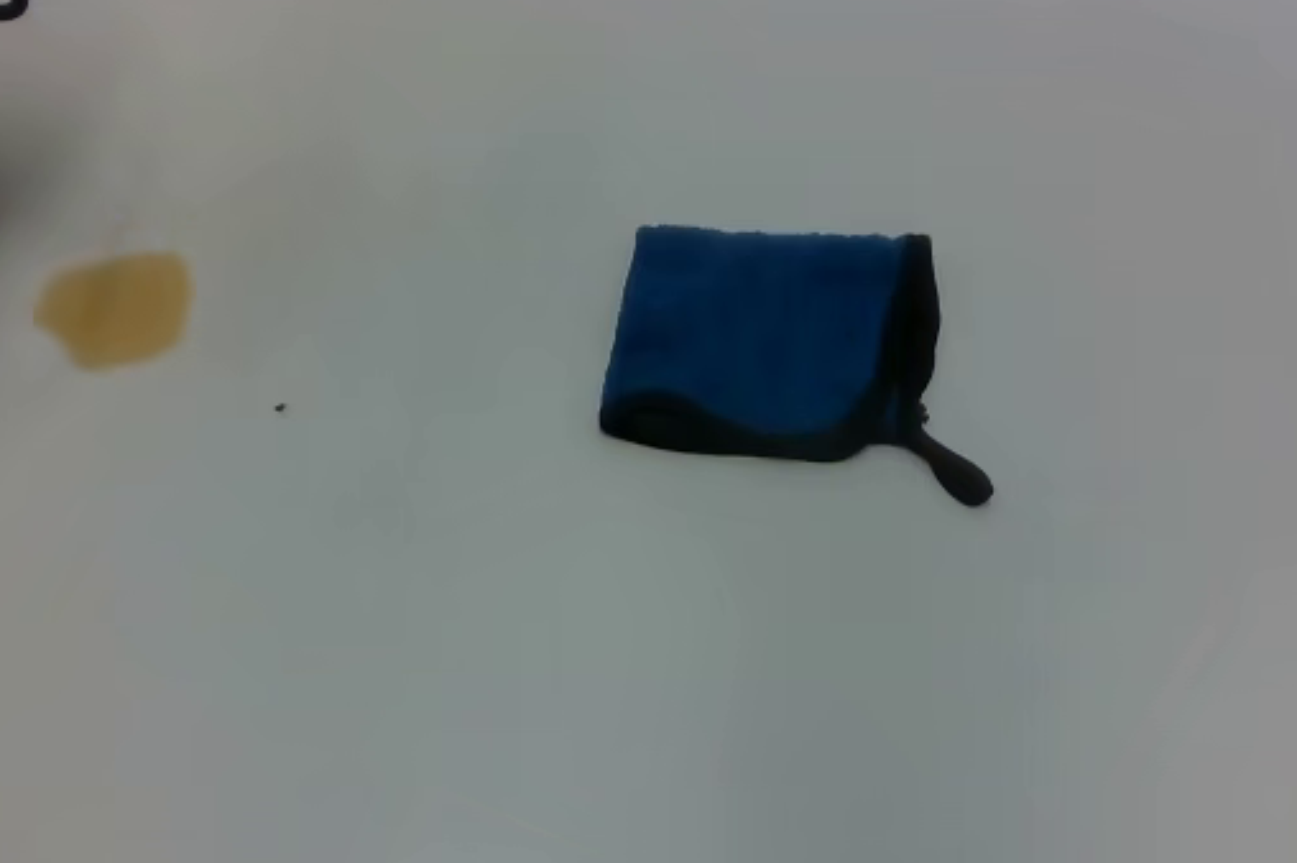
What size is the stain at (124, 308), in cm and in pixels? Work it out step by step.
Real size ≈ 6.1 cm
Opposite edges: (38, 328), (193, 294)
Size in pixels = √((193 - 38)² + (328 - 294)²) = 159 px
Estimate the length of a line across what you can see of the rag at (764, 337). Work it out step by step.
Real size ≈ 12.5 cm
Opposite edges: (619, 311), (933, 368)
Size in pixels = √((933 - 619)² + (368 - 311)²) = 319 px
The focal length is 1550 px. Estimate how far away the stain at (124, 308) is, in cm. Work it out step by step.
Depth = focal length × real size / size in pixels = 1550 × 6.1 / 159 = 59.5 cm
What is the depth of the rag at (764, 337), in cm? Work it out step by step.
Depth = focal length × real size / size in pixels = 1550 × 12.5 / 319 = 60.7 cm
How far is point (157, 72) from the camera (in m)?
0.695
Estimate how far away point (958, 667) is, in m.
0.539
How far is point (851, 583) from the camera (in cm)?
55.7
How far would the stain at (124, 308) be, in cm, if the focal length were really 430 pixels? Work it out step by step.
Depth = focal length × real size / size in pixels = 430 × 6.1 / 159 = 16.5 cm
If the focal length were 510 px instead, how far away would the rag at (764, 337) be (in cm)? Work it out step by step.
Depth = focal length × real size / size in pixels = 510 × 12.5 / 319 = 20.0 cm
